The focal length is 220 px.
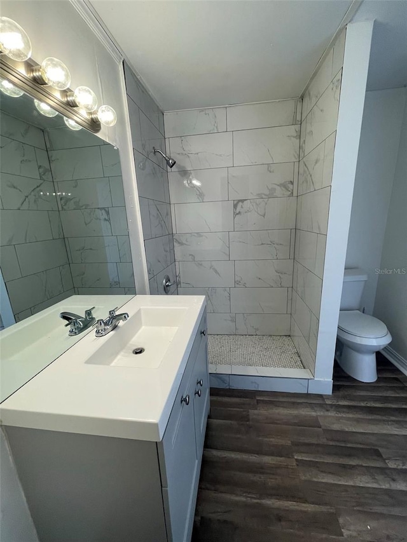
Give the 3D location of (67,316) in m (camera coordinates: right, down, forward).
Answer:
(-0.56, 0.19, 0.90)

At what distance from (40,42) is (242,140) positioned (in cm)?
160

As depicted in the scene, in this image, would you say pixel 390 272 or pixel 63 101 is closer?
pixel 63 101

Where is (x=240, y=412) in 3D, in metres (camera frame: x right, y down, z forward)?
(0.28, 1.05, 1.61)

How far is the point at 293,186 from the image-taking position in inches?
81.6

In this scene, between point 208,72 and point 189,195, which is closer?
point 208,72

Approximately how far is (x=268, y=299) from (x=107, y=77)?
7.19 feet

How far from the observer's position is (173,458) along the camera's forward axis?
678 millimetres

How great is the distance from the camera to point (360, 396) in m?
1.70

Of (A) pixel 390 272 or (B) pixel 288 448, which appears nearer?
(B) pixel 288 448

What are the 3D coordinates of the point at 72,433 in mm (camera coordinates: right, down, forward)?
(-361, 447, 600)

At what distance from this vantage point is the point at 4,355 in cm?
69

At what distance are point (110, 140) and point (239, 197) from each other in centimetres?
128

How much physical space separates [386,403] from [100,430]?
6.67 ft

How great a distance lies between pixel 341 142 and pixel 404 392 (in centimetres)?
193

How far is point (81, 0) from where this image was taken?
993 mm

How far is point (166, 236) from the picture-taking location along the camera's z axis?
7.00 ft

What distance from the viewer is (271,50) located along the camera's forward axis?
1.35 metres

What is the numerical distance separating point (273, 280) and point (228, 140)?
1.45 meters

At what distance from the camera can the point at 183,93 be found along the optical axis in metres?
1.77

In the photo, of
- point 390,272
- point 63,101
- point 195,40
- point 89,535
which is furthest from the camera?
point 390,272

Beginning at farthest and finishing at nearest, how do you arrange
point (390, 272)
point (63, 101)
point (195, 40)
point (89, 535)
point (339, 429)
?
point (390, 272), point (339, 429), point (195, 40), point (63, 101), point (89, 535)

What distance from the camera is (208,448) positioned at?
1.37 m
